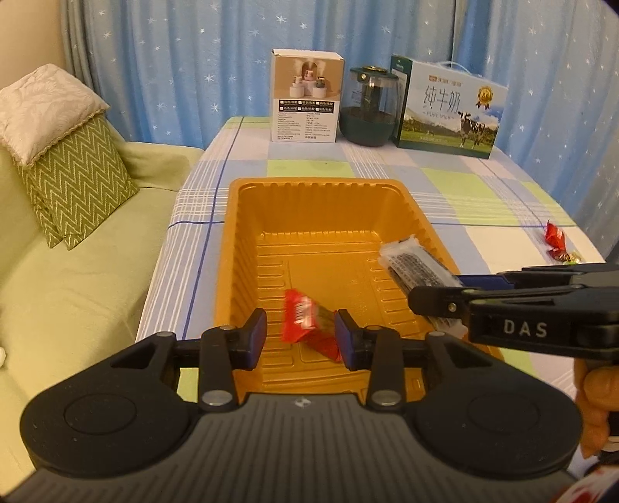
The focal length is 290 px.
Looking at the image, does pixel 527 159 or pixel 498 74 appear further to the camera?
pixel 527 159

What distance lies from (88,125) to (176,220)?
2.651ft

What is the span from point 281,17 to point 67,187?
0.869 m

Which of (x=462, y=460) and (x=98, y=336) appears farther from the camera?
(x=98, y=336)

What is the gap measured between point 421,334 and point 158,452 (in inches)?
10.62

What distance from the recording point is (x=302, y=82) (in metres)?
0.489

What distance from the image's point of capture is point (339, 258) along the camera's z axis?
0.337 m

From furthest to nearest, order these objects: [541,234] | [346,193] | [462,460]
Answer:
[541,234], [346,193], [462,460]

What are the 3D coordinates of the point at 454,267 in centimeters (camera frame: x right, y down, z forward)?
(14.3, 2.1, 24.6)

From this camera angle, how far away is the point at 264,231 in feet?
1.172

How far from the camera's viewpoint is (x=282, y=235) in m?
0.359

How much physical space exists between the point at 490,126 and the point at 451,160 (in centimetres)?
16.2

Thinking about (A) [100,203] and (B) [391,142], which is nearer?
(B) [391,142]

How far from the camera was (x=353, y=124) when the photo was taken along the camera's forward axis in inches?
21.88

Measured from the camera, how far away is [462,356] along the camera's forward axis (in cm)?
7.9

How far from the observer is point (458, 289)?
0.148 m

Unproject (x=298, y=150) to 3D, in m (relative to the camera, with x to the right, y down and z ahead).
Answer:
(-0.008, -0.183, 0.541)

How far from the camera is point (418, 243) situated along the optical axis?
0.211 metres

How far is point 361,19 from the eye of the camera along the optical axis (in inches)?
25.19

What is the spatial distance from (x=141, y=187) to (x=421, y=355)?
3.868 ft

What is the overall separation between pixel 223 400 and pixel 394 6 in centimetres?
97.5

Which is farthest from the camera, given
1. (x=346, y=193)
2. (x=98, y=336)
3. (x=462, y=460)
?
(x=98, y=336)

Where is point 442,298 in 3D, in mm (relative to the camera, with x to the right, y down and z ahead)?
(82, 32, 155)
